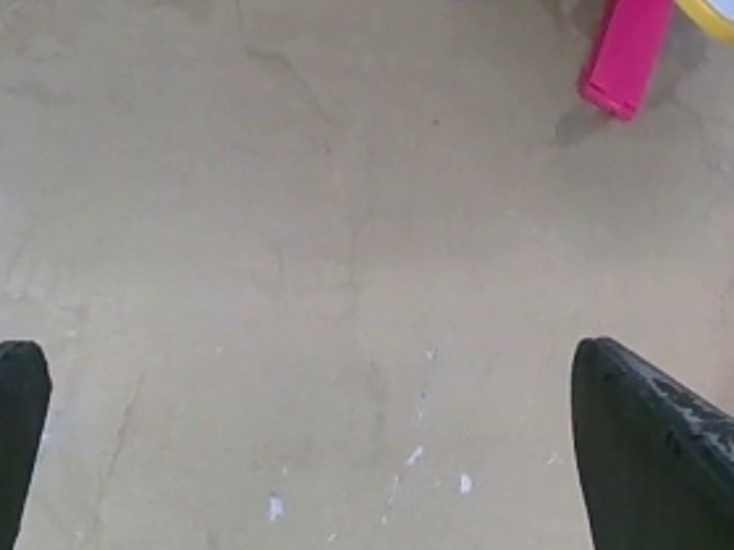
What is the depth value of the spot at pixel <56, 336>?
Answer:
around 0.341 m
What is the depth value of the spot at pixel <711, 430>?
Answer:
around 0.107 m
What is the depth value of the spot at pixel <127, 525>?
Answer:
around 0.340 m
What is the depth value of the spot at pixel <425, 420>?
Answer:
around 0.379 m
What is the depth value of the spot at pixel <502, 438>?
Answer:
around 0.388 m
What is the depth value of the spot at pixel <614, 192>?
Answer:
around 0.420 m
